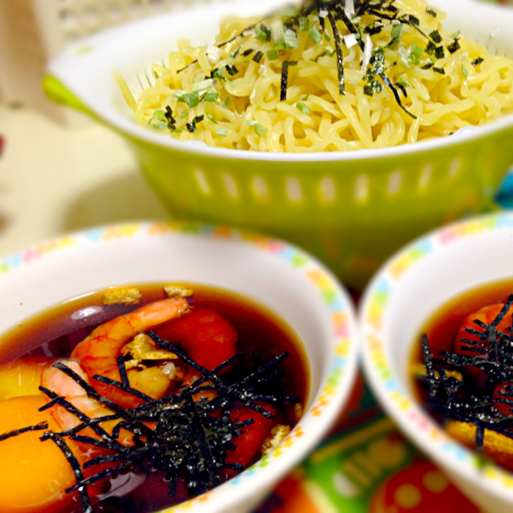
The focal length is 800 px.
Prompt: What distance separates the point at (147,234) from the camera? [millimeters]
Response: 355 mm from the camera.

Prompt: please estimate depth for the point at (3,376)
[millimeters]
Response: It's about 332 mm away.

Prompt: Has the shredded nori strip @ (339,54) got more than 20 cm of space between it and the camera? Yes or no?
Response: Yes

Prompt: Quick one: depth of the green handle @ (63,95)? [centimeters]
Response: It's 36.8 cm away.

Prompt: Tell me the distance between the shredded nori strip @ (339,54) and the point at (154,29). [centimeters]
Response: About 11.7 cm.

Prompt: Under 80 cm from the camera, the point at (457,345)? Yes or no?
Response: Yes

